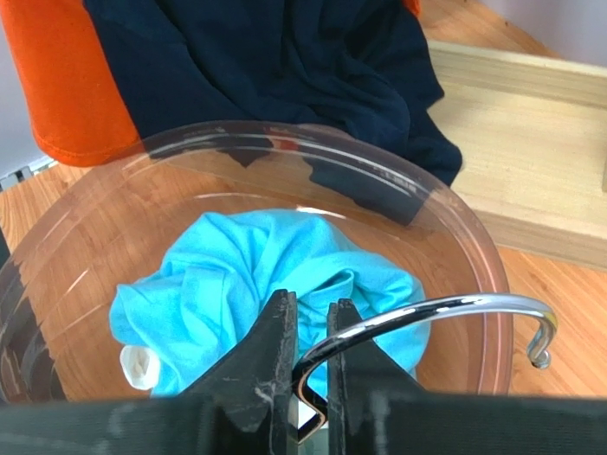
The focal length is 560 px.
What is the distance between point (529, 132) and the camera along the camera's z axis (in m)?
0.648

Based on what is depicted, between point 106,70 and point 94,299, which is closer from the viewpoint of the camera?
point 106,70

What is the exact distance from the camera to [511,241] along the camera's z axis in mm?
560

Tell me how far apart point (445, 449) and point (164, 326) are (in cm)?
39.3

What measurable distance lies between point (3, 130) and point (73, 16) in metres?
0.382

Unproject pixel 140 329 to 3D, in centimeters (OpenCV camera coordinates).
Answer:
(-11.7, 7.4, 40.3)

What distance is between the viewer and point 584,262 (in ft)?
1.773

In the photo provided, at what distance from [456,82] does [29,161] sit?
1.911 feet

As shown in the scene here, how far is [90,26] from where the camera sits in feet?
1.434

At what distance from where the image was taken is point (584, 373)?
488 millimetres

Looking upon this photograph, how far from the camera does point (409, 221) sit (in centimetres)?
55.5

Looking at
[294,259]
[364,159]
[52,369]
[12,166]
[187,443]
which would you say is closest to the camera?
[187,443]

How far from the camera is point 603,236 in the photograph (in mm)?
507

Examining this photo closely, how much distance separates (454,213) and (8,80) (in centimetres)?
57.0

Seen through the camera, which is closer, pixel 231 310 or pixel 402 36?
pixel 231 310

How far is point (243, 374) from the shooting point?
92mm

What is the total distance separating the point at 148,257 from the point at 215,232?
0.198 metres

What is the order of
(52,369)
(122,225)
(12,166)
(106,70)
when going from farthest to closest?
(12,166) → (122,225) → (52,369) → (106,70)

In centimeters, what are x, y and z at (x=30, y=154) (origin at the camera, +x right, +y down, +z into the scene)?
(-37.5, -10.0, 77.9)

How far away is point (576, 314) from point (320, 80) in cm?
34.6

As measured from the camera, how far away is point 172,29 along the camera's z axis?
430 mm

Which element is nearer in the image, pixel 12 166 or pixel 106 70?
pixel 106 70

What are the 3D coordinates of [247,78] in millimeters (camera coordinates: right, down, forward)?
(-52, -140, 532)
